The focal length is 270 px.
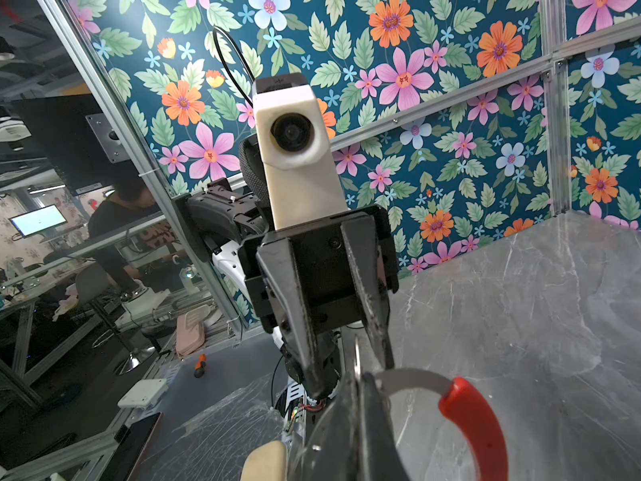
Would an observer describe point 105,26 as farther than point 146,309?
No

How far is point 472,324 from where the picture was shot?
51.1 centimetres

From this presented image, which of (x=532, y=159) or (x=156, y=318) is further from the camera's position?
(x=156, y=318)

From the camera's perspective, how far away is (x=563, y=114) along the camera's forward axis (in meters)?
0.63

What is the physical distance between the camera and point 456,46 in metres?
0.61

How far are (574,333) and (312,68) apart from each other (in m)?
0.73

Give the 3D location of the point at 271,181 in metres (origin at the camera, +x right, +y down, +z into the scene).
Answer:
(-0.030, -0.036, 0.179)

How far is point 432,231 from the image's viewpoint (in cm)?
77.6

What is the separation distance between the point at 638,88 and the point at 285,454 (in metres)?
0.91

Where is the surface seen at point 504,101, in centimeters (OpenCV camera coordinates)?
(49.1, -35.0, 65.0)

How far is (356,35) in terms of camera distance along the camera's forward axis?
60.7 cm

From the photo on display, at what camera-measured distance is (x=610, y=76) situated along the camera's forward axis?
19.51 inches

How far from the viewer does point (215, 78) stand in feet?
2.11

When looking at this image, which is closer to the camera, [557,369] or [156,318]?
[557,369]

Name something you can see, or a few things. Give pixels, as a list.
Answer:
- keyring (411, 381)

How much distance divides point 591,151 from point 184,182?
1034mm

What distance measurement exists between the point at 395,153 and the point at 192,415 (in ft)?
2.43

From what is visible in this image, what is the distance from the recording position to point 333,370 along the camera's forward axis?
51.6 centimetres
